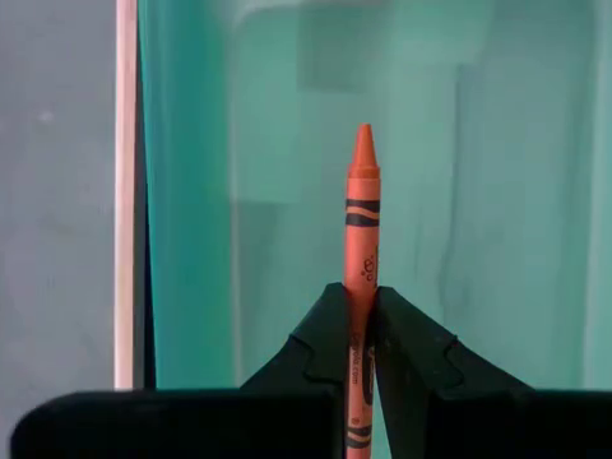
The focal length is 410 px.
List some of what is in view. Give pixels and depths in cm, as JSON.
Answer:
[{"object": "orange crayon", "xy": [360, 255], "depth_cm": 9.5}]

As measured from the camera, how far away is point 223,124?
0.204 meters

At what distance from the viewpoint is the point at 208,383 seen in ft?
0.687

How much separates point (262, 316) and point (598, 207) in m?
0.168

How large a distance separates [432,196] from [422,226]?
0.048 feet

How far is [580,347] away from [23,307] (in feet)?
0.960

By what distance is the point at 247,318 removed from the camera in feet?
0.697

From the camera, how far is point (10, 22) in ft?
0.733

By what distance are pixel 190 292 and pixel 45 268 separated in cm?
9.4

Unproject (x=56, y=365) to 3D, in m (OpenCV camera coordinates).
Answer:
(-0.140, 0.076, 0.236)

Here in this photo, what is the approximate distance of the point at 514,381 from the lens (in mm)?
60

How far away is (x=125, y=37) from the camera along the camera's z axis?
208mm

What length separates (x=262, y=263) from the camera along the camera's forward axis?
20.9 centimetres

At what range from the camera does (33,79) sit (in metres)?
0.224

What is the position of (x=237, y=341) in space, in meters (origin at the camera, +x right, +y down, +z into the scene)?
(-0.035, 0.057, 0.214)

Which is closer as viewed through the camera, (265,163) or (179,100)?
(179,100)

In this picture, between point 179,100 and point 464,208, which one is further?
point 464,208

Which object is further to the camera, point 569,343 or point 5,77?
point 5,77
